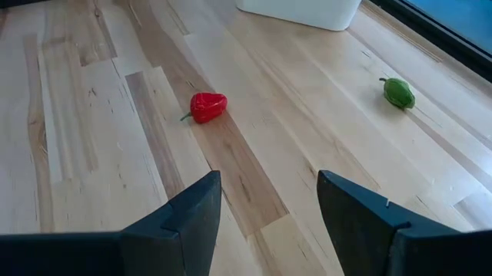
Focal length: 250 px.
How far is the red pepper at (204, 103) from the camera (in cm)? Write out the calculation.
True span ≈ 3.1 cm
Edge pixels: (203, 122), (205, 92)
Apparent span = √((205 - 203)² + (122 - 92)²) = 30 px
Depth = focal length × true span / apparent span = 250 × 3.1 / 30 = 25.8 cm
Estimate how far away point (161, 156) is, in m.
0.237
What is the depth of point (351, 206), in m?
0.077
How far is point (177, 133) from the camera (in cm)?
25.2
